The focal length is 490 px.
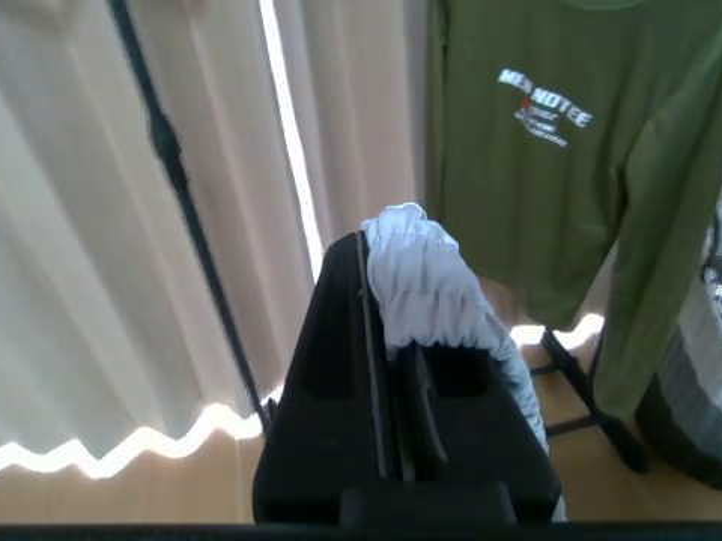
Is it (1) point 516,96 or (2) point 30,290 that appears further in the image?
(2) point 30,290

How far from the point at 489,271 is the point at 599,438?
1.615 ft

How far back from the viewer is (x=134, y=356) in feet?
3.505

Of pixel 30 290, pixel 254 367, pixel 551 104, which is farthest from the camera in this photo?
pixel 254 367

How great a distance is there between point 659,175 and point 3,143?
93.9 cm

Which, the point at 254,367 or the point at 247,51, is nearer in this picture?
the point at 247,51

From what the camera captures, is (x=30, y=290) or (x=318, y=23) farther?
(x=30, y=290)

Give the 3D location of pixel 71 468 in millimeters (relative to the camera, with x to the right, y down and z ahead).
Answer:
(-700, 479, 1148)

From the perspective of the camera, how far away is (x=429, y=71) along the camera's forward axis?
2.732 feet

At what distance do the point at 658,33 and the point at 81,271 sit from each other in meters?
0.975

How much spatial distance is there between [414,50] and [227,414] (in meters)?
0.937

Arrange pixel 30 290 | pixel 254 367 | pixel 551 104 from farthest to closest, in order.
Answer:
1. pixel 254 367
2. pixel 30 290
3. pixel 551 104

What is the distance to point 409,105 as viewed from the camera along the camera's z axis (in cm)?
86.7

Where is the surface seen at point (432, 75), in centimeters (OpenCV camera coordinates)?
(11.7, -32.6, 82.8)

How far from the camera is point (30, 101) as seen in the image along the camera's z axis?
710mm

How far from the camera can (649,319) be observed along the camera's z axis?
0.714 metres

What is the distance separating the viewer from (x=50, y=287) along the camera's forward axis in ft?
3.050

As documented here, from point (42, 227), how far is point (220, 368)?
0.491 m

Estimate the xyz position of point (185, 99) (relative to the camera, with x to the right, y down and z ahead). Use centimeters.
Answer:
(-27.9, -27.1, 76.6)

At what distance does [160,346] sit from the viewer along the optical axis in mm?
1078

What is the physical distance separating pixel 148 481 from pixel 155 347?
12.65 inches

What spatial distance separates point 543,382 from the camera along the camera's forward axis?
1.242 meters

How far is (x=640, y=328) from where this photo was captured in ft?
2.395
